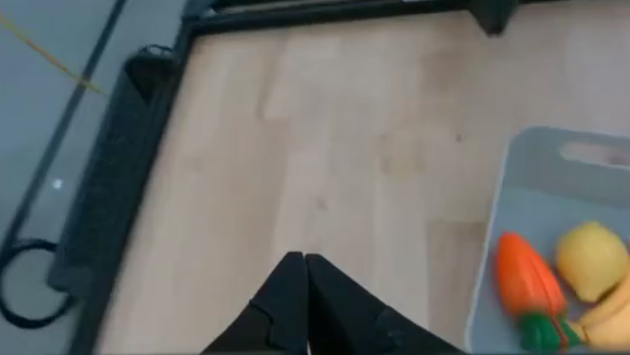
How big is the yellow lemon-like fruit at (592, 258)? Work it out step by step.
Actual size ≈ 4.5 cm
Endpoints: (566, 279), (618, 238)
Size in the image = √((618 - 566)² + (279 - 238)²) = 66 px
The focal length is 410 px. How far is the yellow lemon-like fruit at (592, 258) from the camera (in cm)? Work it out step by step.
Distance from the camera = focal length · actual size / size in the image = 410 · 4.5 / 66 = 28.0 cm
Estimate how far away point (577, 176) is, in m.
0.336
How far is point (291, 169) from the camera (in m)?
0.430
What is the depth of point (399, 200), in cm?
38.5
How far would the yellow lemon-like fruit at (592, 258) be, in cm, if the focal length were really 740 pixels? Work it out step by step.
Distance from the camera = focal length · actual size / size in the image = 740 · 4.5 / 66 = 50.5 cm
